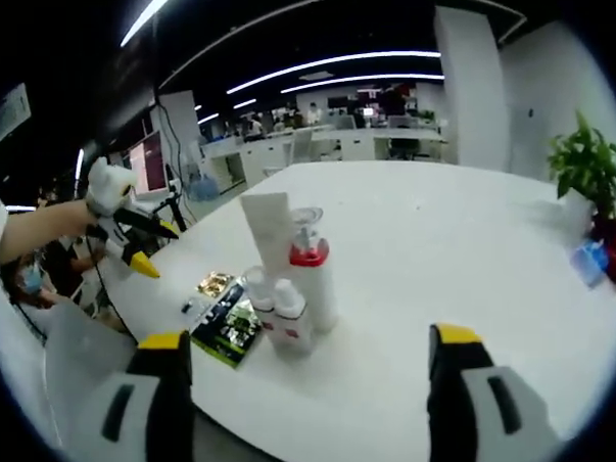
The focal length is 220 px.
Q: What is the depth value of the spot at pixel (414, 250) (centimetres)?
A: Looks like 37.9 centimetres.
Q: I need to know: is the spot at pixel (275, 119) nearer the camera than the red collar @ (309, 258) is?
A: No
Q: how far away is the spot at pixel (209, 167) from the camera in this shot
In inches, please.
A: That's 134.2 inches.
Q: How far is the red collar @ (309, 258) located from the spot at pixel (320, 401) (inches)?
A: That's roughly 6.5 inches.
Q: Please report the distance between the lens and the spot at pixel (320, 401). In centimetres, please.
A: Around 18.2 centimetres.
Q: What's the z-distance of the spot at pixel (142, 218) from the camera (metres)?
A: Around 0.292 metres.
